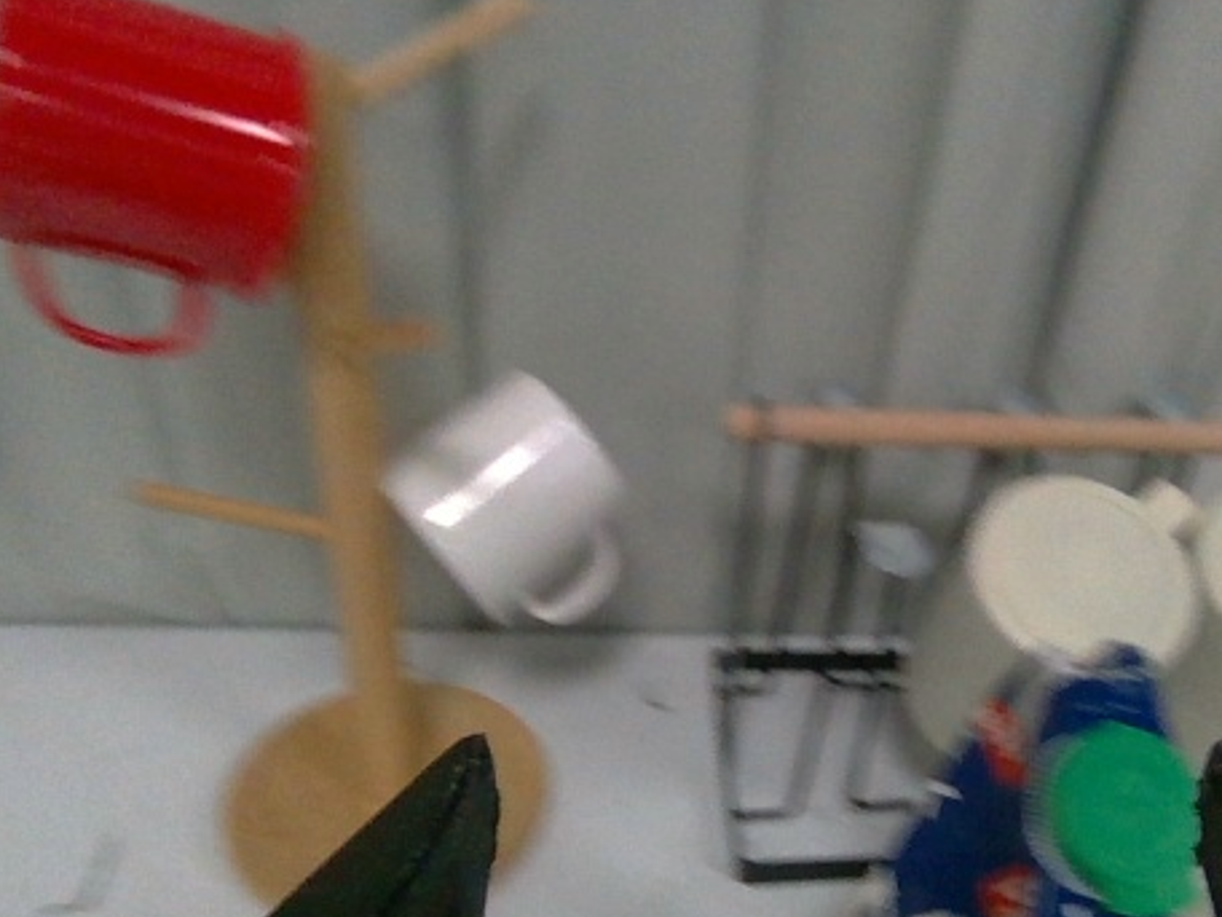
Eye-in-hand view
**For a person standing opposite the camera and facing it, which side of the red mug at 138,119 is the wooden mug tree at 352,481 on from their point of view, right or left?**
left

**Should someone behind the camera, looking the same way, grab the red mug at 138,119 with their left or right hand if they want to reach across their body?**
right

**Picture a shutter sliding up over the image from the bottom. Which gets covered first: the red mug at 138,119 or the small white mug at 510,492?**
the small white mug

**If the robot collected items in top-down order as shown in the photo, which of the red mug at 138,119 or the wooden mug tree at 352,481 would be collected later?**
the wooden mug tree

